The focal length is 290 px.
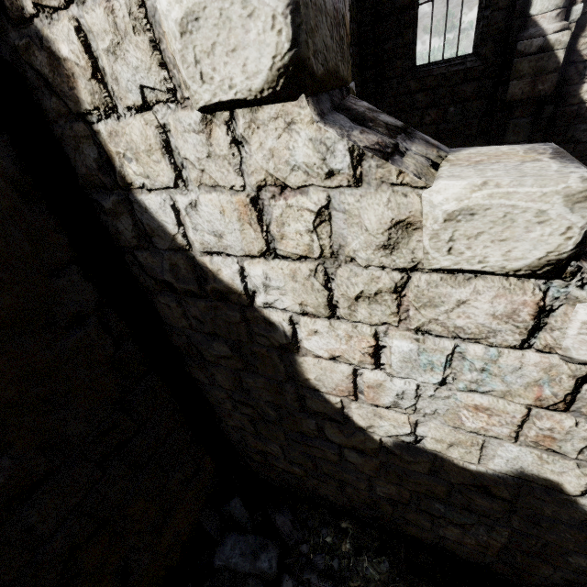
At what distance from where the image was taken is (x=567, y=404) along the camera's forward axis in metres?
1.79

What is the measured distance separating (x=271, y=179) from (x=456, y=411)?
2112 mm

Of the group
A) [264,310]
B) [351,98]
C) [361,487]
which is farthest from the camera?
[361,487]

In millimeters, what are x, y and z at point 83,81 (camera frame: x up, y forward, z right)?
(1243, 1719, -1227)

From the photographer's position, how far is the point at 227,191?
70.8 inches

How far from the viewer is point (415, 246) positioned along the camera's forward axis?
1559 mm

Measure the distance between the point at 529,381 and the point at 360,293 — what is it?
1.15m

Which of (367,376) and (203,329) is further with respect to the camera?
(203,329)

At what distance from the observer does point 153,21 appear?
1383 mm

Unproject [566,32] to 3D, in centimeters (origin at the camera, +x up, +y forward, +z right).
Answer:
(599, 673, 626)

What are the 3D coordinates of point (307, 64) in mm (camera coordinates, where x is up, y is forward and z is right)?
(986, 1265, 61)

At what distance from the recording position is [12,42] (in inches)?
68.8

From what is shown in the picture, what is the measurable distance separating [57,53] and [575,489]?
14.8 ft

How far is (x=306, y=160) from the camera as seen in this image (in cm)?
150

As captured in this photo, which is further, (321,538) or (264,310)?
(321,538)

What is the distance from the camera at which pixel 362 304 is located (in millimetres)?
1931

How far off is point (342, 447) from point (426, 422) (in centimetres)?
118

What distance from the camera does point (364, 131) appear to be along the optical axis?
152 centimetres

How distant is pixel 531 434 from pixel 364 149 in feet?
7.34

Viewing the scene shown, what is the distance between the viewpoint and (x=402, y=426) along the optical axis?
8.46 feet

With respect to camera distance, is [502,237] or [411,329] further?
[411,329]

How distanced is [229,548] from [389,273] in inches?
191

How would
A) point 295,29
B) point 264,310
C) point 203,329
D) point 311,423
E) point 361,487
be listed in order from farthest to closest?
point 361,487
point 311,423
point 203,329
point 264,310
point 295,29
